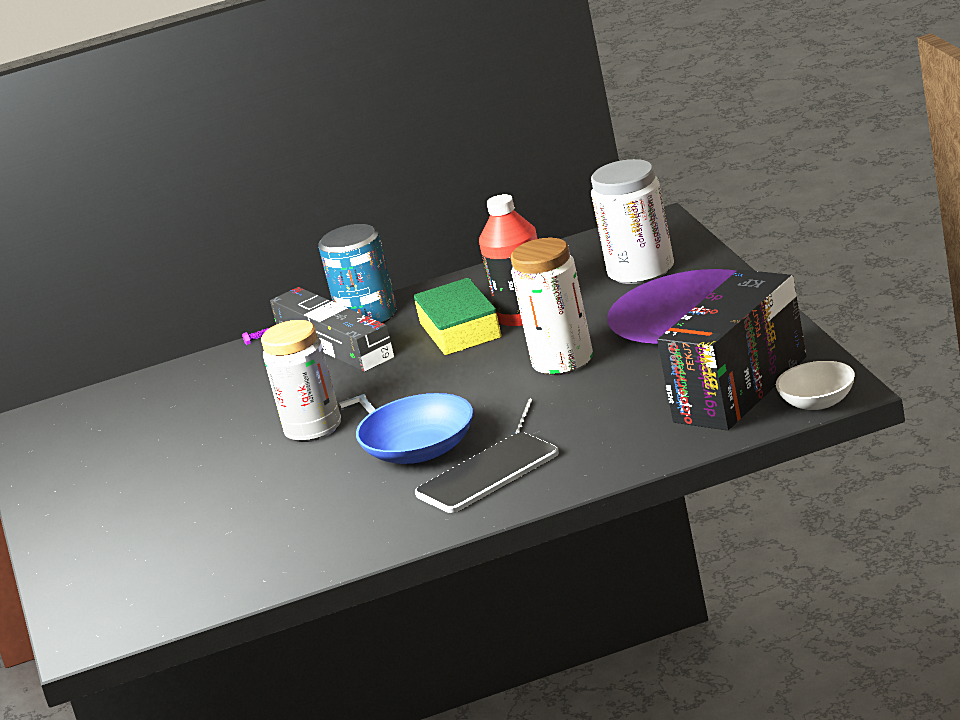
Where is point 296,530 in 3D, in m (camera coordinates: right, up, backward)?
(-0.189, -0.176, -2.494)

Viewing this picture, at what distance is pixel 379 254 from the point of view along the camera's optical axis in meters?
2.886

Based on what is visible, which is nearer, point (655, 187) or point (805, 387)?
point (805, 387)

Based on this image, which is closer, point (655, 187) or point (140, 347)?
point (655, 187)

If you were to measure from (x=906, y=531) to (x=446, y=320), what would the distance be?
1.231 meters

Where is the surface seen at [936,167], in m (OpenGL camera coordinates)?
(0.596, 0.251, -3.154)

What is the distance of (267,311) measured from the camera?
325.5 centimetres

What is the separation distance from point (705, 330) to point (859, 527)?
4.546 ft

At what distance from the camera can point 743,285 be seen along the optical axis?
8.412 feet

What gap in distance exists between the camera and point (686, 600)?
3.617 metres

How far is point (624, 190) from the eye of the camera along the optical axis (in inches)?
110.62

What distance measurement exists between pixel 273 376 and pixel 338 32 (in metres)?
0.669

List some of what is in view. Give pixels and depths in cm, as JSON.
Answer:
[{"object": "phone", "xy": [486, 472], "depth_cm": 250.4}, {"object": "box", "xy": [337, 328], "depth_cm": 282.1}]

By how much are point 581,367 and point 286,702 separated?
1012mm

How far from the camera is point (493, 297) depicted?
111.49 inches

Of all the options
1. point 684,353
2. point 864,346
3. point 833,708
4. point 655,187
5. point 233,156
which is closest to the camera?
point 684,353

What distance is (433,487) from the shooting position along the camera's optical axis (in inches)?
98.36

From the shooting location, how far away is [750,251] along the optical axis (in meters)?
4.806
